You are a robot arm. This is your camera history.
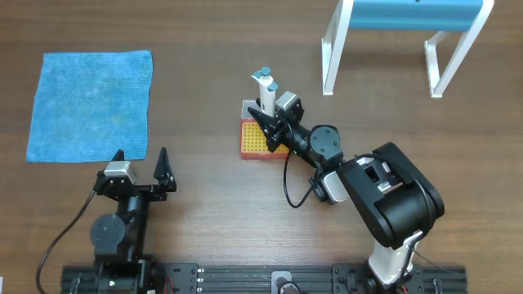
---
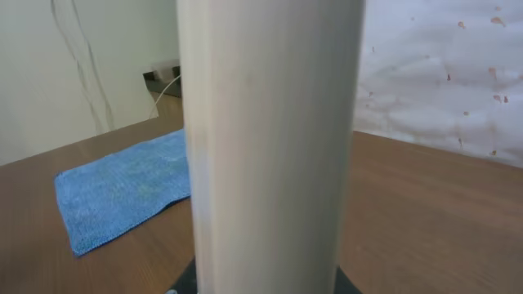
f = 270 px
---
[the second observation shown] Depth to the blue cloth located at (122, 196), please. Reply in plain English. Roughly 0.422 m from the viewpoint.
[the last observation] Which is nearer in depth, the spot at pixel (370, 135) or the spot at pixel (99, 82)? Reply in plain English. Going with the spot at pixel (370, 135).
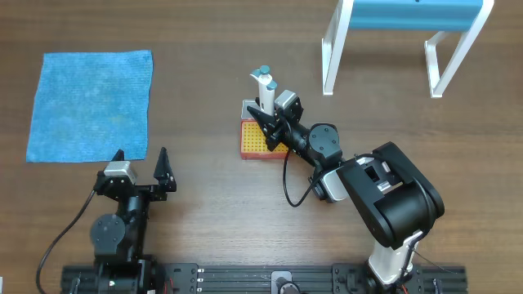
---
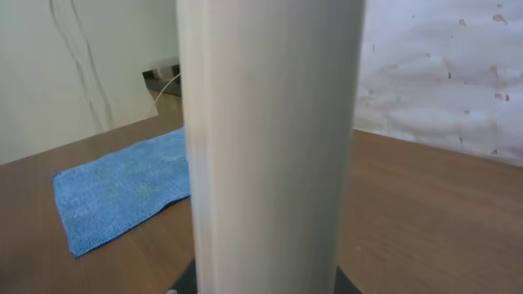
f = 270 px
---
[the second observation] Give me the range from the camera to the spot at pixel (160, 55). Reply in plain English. Estimated at 1.616 m.
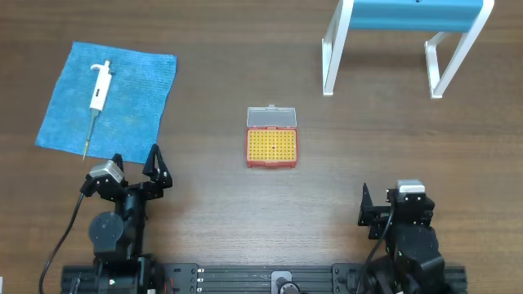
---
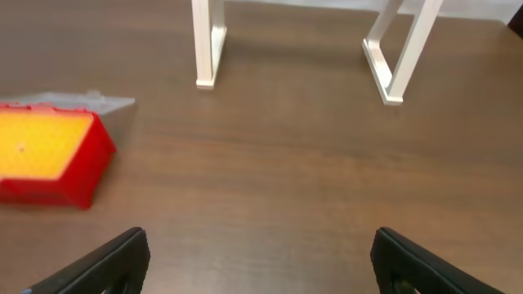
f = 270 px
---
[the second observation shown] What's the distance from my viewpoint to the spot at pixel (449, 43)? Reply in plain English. About 0.371 m.
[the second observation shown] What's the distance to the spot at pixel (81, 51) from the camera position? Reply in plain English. About 1.338 m.
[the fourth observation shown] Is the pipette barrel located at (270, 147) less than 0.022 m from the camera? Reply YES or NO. NO
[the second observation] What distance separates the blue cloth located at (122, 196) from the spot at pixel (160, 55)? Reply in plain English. Straight line: 1.410 m.
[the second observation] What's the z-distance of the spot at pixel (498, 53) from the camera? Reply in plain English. Around 0.337 m.
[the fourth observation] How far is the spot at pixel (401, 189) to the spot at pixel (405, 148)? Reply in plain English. It's about 0.119 m.
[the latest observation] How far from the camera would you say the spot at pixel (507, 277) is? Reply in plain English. Maybe 0.259 m.
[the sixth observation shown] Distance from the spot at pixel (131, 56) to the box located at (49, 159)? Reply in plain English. My estimate is 0.256 m.
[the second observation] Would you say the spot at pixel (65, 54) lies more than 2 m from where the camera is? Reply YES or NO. NO
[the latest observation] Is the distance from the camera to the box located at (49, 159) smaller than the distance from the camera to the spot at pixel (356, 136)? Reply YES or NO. YES
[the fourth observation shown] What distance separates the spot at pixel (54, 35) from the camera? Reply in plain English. Roughly 1.251 m from the viewpoint.
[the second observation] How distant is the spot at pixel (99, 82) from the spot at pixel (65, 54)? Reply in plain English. Roughly 0.189 m.
